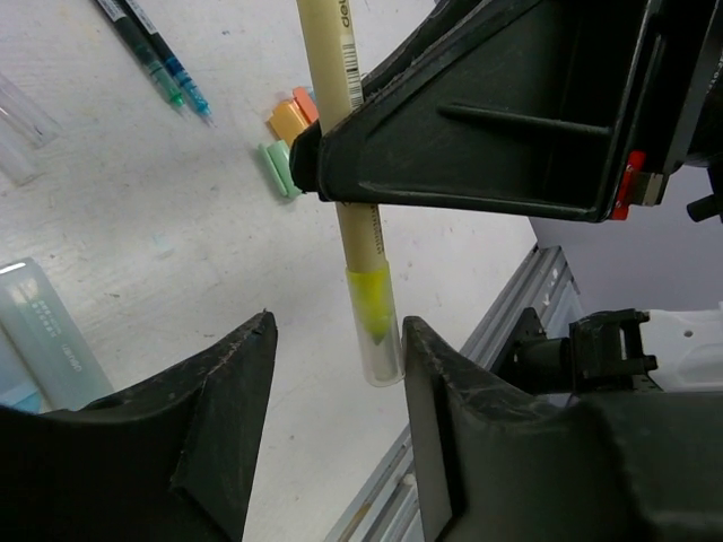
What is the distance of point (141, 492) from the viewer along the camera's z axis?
0.216 feet

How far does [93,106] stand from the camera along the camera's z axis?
24.6cm

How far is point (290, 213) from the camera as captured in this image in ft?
1.09

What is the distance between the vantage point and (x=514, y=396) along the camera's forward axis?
80 millimetres

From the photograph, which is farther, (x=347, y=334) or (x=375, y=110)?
(x=347, y=334)

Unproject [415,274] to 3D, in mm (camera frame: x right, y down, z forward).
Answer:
(60, 0, 431)

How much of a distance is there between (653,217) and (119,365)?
705 millimetres

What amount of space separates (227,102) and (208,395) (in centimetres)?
27.3

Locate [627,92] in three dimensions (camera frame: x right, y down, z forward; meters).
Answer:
(0.070, -0.047, 0.112)

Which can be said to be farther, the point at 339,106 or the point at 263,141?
the point at 263,141

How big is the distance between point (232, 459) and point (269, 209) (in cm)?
23.1

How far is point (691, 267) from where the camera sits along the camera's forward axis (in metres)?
0.64

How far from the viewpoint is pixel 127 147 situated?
0.25 meters

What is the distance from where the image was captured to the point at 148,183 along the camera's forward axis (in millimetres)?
259

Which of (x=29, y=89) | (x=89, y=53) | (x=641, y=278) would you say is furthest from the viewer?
(x=641, y=278)

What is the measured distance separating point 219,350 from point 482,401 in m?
0.06

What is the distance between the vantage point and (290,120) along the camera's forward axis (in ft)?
1.09

